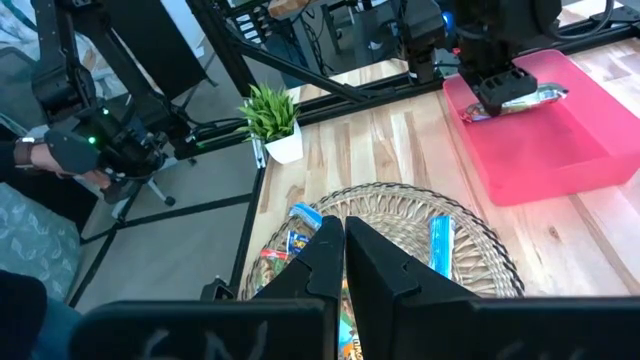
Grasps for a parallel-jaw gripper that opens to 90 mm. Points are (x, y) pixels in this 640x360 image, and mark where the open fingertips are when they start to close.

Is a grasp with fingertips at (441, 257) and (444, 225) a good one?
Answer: No

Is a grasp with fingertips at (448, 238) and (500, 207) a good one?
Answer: No

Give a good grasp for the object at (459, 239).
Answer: [[417, 262], [469, 229]]

